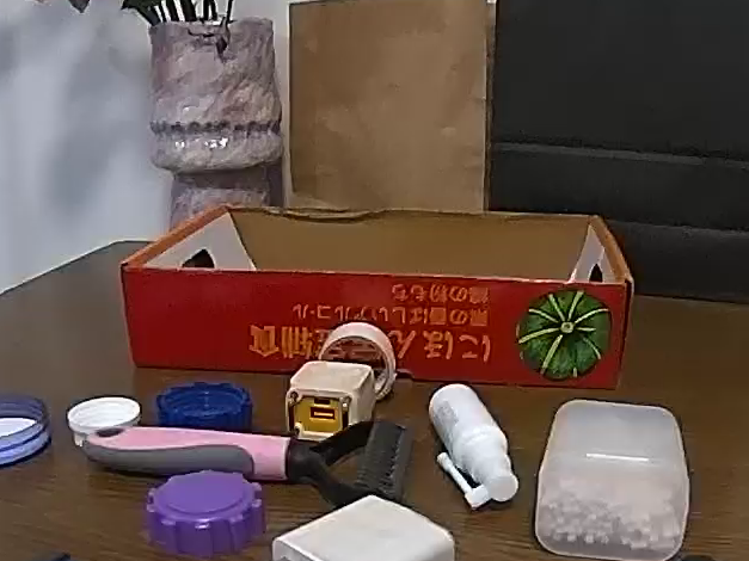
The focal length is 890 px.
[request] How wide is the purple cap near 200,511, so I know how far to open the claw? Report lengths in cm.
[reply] Around 5.2 centimeters, I'd say.
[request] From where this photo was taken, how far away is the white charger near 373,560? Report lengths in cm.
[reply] Roughly 32.3 centimeters from the viewpoint.
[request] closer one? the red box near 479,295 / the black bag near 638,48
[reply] The nearer one is the red box.
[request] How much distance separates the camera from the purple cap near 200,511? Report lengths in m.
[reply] 0.376 meters, roughly.
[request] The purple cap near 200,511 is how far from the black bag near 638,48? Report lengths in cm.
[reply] They're about 56.6 centimeters apart.
